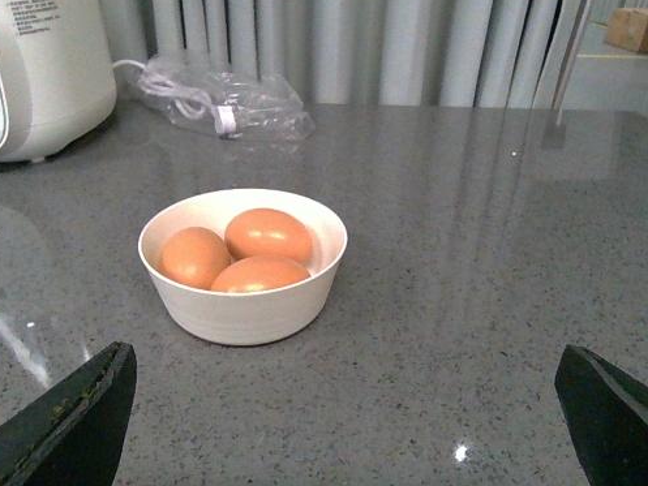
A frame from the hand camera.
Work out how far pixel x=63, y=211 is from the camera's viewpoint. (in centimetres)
Approx. 41 centimetres.
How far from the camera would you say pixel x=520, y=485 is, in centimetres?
Approx. 22 centimetres.
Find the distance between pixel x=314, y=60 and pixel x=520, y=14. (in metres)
Approx. 0.26 metres.
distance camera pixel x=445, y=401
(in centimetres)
Approx. 26 centimetres.
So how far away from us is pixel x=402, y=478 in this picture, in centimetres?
Approx. 22 centimetres.
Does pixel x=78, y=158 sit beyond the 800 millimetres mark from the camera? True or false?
False.
